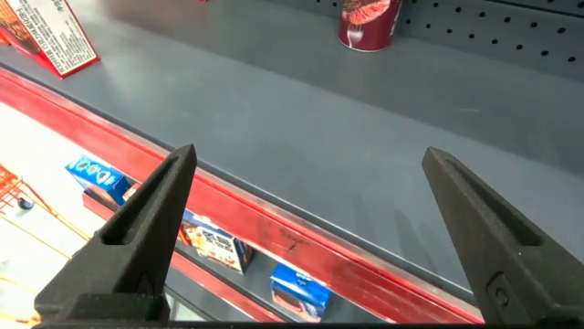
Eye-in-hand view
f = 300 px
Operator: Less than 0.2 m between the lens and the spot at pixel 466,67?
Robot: no
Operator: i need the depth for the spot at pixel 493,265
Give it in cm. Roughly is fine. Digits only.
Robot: 8
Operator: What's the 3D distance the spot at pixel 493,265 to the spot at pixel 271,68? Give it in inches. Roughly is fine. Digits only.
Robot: 12
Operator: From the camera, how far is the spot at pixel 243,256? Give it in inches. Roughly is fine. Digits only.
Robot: 22
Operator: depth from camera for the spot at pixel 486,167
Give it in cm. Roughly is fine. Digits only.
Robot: 25
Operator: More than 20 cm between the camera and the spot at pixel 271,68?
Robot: yes
